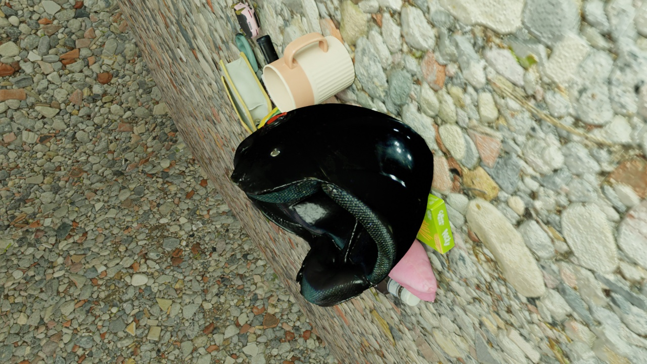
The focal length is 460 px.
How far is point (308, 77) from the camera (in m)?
0.607
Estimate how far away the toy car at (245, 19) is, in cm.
86.5
